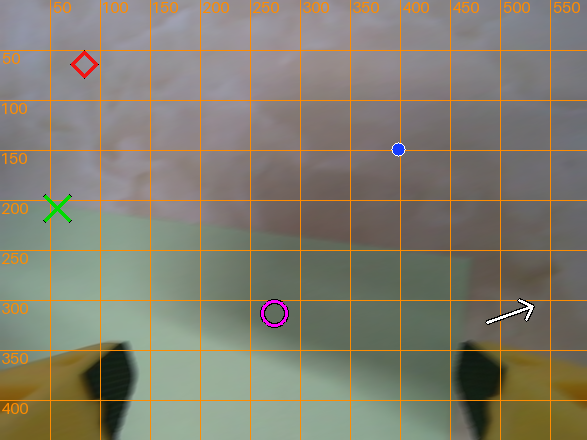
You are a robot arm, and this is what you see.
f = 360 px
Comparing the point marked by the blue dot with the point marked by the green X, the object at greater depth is the point marked by the green X.
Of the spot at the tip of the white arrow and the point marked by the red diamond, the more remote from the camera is the point marked by the red diamond.
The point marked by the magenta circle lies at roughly 5 inches from the camera.
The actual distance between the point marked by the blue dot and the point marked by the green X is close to 6 inches.
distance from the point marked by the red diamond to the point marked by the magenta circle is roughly 5 inches
